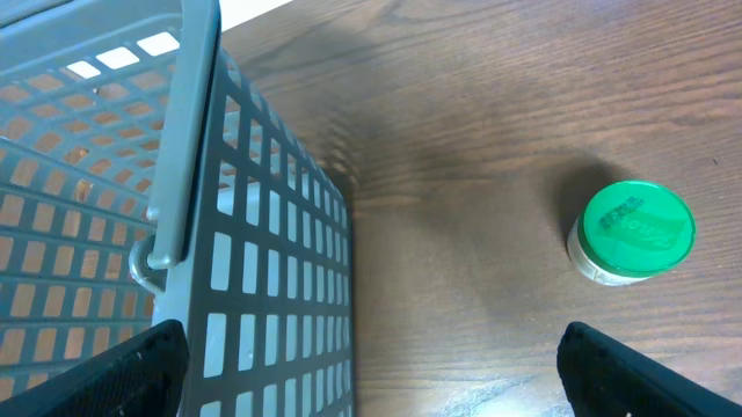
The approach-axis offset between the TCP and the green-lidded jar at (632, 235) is 0.145 meters.
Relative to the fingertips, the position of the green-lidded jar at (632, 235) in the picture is higher.
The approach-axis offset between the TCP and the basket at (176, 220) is 0.041 meters.
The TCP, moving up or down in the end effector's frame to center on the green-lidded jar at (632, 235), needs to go 0.053 meters down.
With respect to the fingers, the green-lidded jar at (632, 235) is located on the right.
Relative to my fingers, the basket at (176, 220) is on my left.
